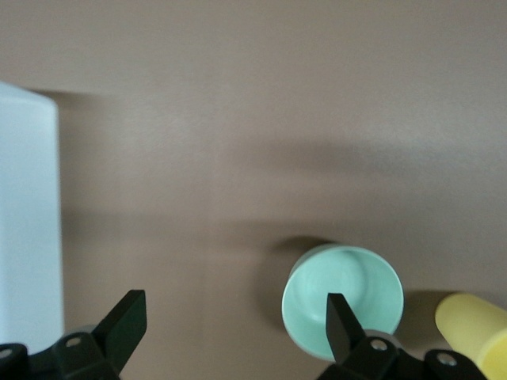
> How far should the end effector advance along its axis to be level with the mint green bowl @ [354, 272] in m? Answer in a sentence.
The remaining forward travel before the fingers are even with the mint green bowl is 0.173 m.
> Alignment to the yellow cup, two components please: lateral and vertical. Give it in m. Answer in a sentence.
To center the yellow cup on the tool axis, the gripper moves 0.221 m right and 0.077 m down.
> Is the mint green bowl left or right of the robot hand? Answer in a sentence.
With respect to the fingers, the mint green bowl is located on the right.
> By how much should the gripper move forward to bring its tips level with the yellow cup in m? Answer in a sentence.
The yellow cup lies ahead of the gripper tips, along the gripper axis, by 0.126 m.
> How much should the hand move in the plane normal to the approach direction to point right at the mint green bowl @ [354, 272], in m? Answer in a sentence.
The alignment correction needed for the mint green bowl @ [354, 272] in gripper coordinates is 0.119 m right and 0.041 m down.
